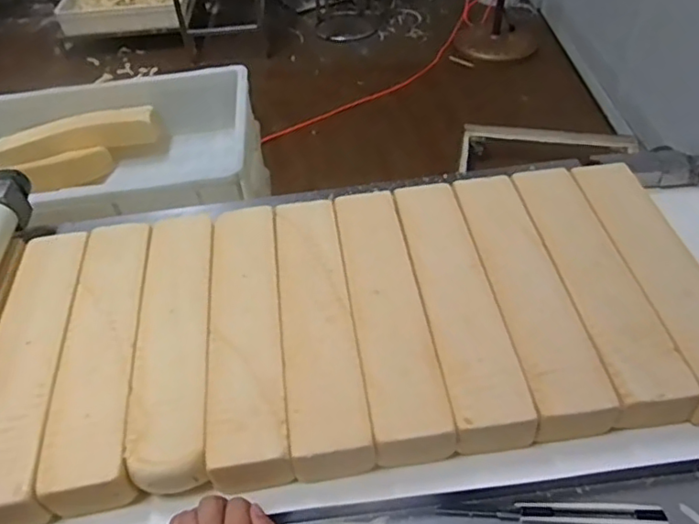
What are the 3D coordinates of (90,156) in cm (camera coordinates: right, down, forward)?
(-56.2, -22.9, 129.6)

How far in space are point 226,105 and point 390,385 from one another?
972mm

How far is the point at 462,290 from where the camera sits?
2.183 ft

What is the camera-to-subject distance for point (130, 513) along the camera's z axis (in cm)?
55.5

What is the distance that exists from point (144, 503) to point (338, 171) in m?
2.079

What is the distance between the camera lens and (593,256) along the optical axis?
0.698 m

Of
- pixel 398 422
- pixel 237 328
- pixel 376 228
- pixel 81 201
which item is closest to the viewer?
pixel 398 422

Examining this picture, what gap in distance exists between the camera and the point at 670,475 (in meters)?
0.556

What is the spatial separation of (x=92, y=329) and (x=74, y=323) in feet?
0.086

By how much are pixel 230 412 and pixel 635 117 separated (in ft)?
7.853

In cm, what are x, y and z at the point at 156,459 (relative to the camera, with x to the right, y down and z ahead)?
(-17.8, 18.2, 55.0)

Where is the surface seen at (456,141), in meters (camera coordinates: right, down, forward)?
(0.481, -0.539, 2.661)

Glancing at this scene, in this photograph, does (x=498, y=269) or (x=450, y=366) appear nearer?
(x=450, y=366)

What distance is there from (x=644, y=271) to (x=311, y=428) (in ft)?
1.356

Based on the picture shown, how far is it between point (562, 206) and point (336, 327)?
13.36 inches

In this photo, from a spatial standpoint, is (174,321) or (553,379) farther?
(174,321)

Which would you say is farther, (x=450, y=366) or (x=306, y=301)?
(x=306, y=301)

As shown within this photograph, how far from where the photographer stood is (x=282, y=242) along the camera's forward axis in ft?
2.417

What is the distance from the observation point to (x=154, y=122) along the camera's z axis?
4.385 feet

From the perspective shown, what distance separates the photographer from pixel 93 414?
58.3 cm

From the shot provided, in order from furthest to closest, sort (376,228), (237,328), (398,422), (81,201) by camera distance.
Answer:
(81,201)
(376,228)
(237,328)
(398,422)

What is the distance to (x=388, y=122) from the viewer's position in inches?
108.81

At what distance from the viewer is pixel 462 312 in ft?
2.108
